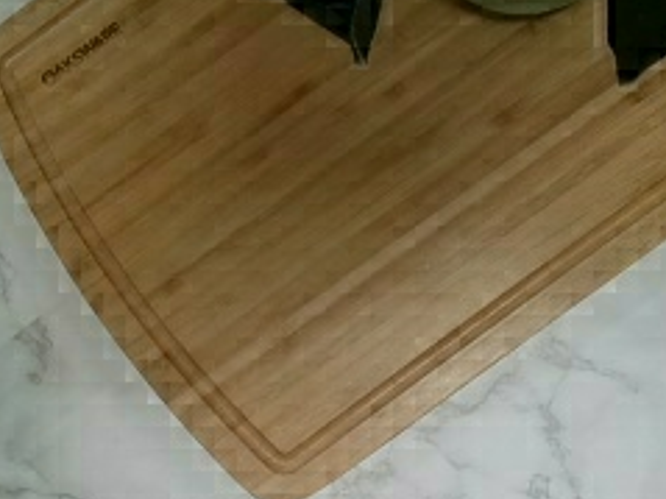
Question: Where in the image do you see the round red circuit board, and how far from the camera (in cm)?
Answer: I can't tell, because I don't see any round red circuit board.

Question: Give the depth of the spot at pixel [107, 101] relative to the camera. I need it in cm.
Answer: 45.3 cm

Question: How far is the spot at pixel [466, 68] from where the picture was taken in cm?
Answer: 43.7 cm

Question: What's the depth to the cutting board seen at [338, 255] in cm?
Answer: 43.5 cm

